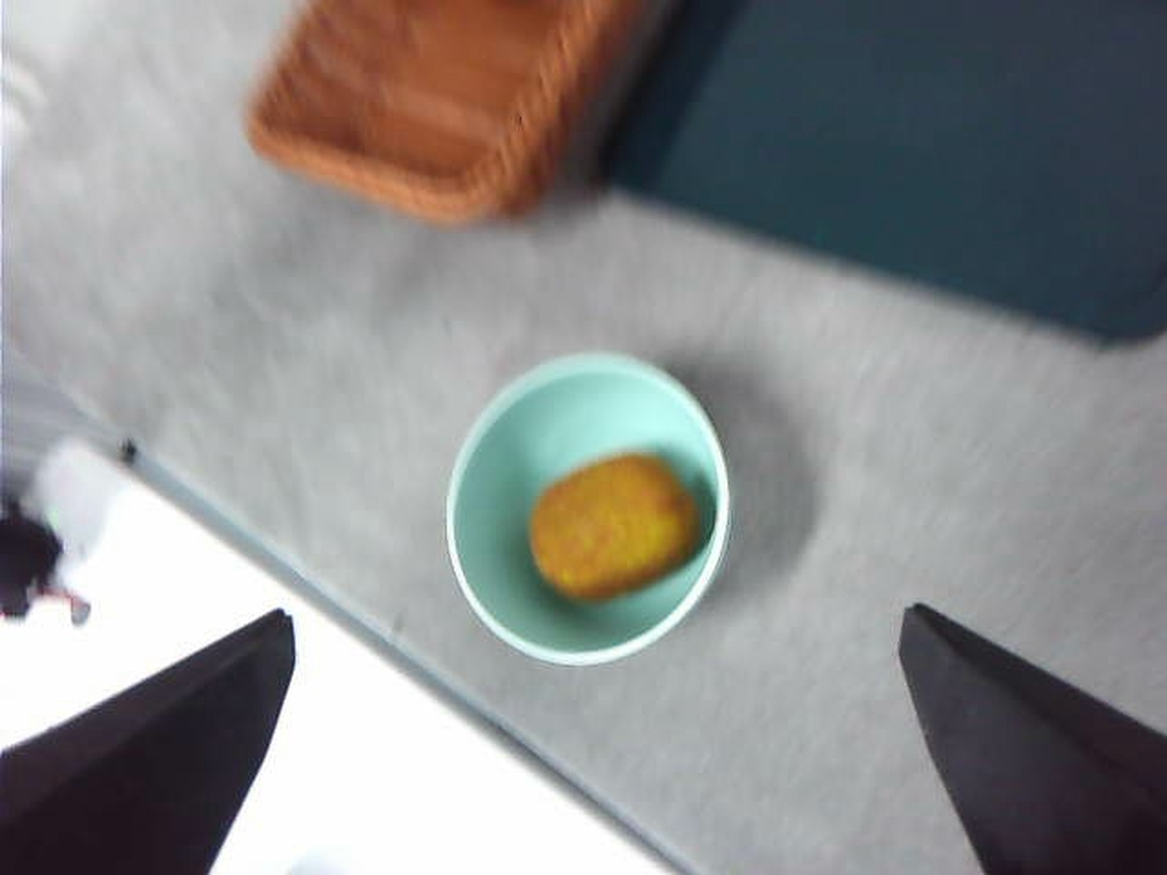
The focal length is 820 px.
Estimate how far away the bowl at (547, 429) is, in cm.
32.5
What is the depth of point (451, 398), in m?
0.423
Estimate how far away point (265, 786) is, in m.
0.410
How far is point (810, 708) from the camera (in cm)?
31.8
